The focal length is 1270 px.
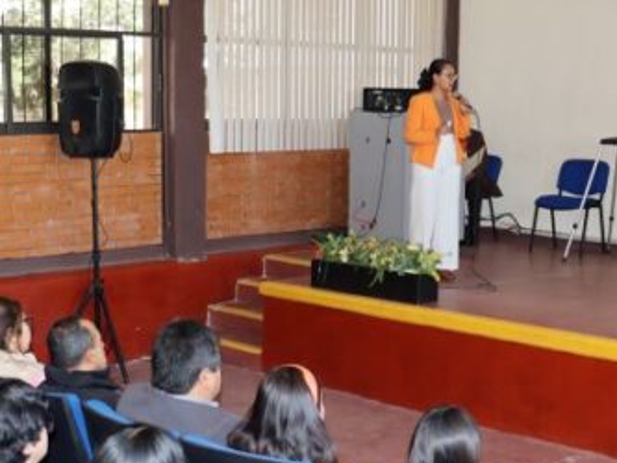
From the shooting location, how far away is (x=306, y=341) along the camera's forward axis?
838 centimetres

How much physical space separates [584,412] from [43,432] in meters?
4.06

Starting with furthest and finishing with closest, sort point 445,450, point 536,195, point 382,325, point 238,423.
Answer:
point 536,195, point 382,325, point 238,423, point 445,450

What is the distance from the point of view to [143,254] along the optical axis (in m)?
9.48

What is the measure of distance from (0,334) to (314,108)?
5649mm

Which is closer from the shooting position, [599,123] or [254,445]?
[254,445]

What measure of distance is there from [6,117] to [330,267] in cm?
239

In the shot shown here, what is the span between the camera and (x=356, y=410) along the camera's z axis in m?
7.66

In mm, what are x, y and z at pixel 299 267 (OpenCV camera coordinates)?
(-69, 279, 9757)

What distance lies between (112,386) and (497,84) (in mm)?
7553

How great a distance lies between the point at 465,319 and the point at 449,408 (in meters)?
3.94

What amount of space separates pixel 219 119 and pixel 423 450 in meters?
6.61

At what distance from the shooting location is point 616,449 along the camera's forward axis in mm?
6611

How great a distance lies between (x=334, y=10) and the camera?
1064 cm

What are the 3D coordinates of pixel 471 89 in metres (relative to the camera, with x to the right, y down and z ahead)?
(1.53, -1.32, 11.87)

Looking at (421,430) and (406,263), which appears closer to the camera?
(421,430)

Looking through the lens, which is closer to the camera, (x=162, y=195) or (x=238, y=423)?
(x=238, y=423)

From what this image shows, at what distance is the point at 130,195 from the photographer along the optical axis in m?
9.37

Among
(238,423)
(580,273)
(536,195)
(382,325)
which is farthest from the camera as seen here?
(536,195)

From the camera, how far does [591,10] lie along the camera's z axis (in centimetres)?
1085

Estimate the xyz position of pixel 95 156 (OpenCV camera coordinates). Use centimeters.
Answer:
(-138, -48, 840)

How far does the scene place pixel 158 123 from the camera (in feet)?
31.2

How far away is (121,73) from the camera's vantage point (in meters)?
9.30
